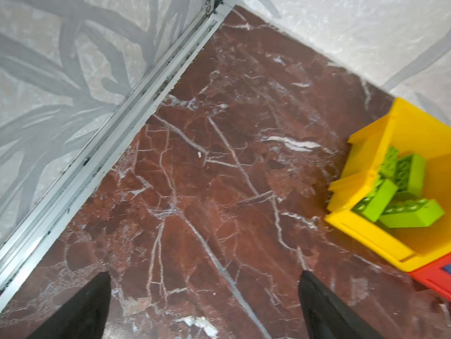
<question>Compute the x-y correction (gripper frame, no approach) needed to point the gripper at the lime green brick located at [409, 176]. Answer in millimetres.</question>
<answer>309 mm right / 57 mm down</answer>
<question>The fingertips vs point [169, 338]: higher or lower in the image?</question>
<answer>higher</answer>
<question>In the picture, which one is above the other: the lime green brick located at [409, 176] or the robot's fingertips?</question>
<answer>the lime green brick located at [409, 176]</answer>
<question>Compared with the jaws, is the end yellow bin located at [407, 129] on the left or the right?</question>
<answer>right</answer>
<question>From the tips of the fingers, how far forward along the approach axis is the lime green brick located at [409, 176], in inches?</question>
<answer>7.9 in</answer>
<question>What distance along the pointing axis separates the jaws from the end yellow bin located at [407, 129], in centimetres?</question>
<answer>22.4 cm</answer>
